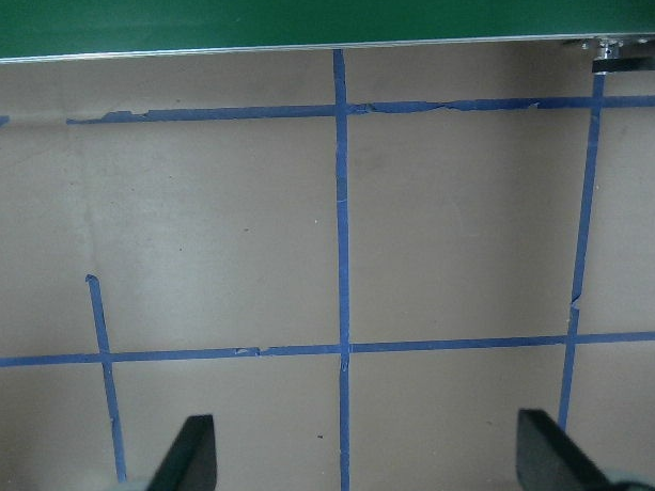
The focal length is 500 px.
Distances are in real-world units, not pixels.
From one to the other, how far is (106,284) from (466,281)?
35.9cm

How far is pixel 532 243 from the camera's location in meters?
0.493

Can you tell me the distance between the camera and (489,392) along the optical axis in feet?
1.752

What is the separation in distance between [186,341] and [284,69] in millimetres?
284

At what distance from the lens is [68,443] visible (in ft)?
1.756

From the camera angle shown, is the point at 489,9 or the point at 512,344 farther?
the point at 512,344

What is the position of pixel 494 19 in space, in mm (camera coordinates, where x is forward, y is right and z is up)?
(371, 125, 169)

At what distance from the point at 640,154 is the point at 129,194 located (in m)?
0.488

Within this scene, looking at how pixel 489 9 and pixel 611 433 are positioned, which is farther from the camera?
pixel 611 433

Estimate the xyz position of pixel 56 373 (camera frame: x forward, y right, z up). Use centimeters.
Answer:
(51.3, -28.1, -13.2)

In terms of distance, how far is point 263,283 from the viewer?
0.495m

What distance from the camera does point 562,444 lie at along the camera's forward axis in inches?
4.82

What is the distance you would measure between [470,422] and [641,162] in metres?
0.316

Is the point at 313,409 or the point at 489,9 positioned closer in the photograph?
the point at 489,9

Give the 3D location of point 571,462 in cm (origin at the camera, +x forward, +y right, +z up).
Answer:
(11.5, 5.6, -5.0)

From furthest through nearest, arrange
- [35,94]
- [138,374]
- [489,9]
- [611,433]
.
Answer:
[611,433] → [138,374] → [35,94] → [489,9]

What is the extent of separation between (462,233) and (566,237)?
105 mm

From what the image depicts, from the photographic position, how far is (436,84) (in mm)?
452

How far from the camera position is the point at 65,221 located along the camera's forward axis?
18.64 inches

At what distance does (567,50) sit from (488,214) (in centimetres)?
16.2

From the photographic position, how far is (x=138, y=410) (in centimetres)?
52.7

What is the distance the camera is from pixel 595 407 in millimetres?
543

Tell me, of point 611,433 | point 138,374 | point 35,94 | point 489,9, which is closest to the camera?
point 489,9
